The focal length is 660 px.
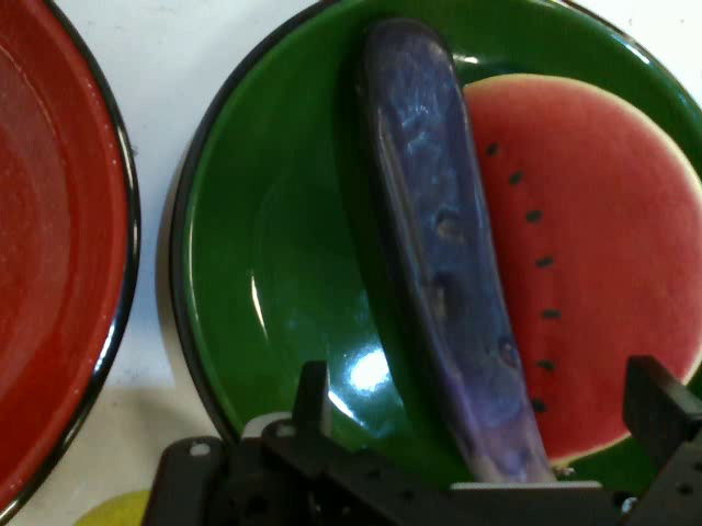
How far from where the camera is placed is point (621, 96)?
272mm

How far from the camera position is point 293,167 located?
253mm

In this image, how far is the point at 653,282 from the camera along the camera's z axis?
22.8 centimetres

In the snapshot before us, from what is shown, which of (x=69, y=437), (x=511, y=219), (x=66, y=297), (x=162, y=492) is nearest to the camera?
(x=162, y=492)

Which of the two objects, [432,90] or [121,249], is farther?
[432,90]

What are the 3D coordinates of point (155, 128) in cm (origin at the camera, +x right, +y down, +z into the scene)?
(-7.5, -5.1, 25.5)

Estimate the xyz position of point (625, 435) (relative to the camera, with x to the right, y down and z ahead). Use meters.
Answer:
(0.094, 0.059, 0.229)

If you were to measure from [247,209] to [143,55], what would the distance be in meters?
0.078

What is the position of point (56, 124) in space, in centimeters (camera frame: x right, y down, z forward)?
(-10.0, -4.7, 22.6)

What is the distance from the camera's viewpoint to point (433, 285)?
22.5 cm

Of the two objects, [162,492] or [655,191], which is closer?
[162,492]

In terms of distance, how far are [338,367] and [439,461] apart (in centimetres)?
5.0

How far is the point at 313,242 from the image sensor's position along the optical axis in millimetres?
252

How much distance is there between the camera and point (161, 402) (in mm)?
234

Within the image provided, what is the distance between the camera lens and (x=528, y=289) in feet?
0.804

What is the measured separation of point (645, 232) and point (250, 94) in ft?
0.477

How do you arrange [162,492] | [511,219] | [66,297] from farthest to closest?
[511,219], [66,297], [162,492]

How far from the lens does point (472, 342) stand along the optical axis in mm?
222

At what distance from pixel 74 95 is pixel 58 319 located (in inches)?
2.90

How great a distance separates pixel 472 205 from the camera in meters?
0.230

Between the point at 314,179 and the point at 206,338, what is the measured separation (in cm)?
7.8

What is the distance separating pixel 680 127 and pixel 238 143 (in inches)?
6.87
